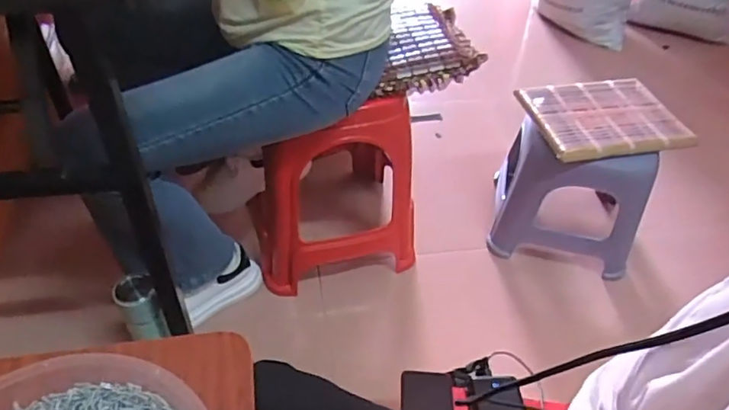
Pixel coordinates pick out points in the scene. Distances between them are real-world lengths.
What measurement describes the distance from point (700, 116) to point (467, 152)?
101.2 cm

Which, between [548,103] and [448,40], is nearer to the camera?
[448,40]

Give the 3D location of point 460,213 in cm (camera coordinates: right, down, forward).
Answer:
(29.9, 2.5, 174.3)

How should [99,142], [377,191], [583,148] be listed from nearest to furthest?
1. [99,142]
2. [583,148]
3. [377,191]

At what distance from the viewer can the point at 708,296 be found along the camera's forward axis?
0.307m

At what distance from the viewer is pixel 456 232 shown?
177.5cm

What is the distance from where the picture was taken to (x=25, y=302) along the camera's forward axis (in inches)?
45.57

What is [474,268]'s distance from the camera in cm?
128.5

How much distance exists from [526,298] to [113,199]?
88.2 cm

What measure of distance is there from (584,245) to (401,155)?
19.08 inches

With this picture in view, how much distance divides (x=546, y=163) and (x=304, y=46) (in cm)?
57.5

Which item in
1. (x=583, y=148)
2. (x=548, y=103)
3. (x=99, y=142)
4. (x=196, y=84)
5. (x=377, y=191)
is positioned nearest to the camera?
(x=99, y=142)

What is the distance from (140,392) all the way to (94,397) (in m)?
0.036

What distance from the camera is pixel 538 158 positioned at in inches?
44.85

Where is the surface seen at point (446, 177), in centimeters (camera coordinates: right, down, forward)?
(24.6, -8.3, 168.4)

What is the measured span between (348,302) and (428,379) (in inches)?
14.88

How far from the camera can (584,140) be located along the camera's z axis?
1.104m

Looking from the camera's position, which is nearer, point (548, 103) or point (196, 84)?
point (196, 84)

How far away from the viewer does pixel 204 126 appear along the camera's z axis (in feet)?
2.635

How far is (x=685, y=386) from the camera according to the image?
27.8 centimetres

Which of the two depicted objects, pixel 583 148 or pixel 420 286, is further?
pixel 420 286

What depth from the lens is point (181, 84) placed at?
2.715 ft

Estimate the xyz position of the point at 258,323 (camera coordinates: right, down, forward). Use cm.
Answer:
(-21.2, 23.8, 112.8)
